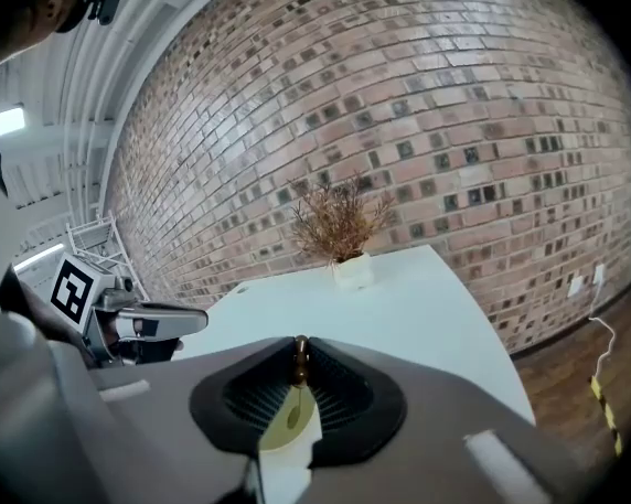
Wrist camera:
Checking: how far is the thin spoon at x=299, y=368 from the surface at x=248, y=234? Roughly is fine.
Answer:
646 millimetres.
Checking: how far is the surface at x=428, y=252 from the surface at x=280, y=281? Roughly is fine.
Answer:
499 millimetres.
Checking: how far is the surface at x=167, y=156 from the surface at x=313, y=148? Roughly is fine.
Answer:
856 millimetres.
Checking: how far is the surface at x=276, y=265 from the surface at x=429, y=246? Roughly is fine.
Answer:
559 millimetres.
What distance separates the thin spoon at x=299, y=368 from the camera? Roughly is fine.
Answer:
94 millimetres.
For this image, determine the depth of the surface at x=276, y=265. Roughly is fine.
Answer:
676 millimetres.
